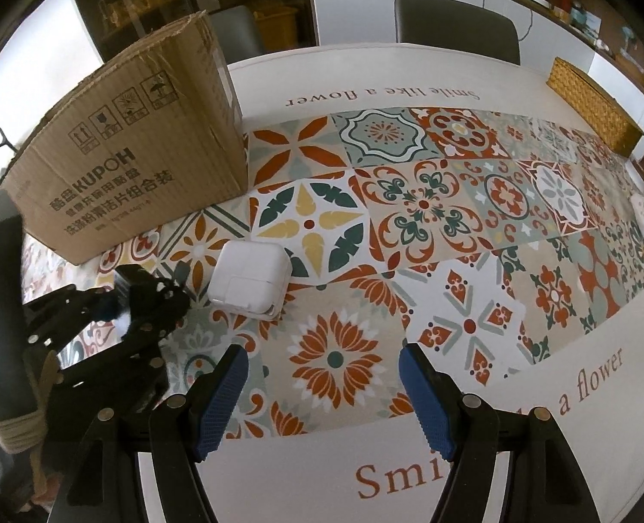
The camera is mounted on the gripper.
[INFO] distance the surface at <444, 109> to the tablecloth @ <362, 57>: 21 cm
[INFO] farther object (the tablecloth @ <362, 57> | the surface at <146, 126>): the tablecloth @ <362, 57>
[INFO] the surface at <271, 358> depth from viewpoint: 15 cm
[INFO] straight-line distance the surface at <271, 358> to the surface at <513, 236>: 21 cm
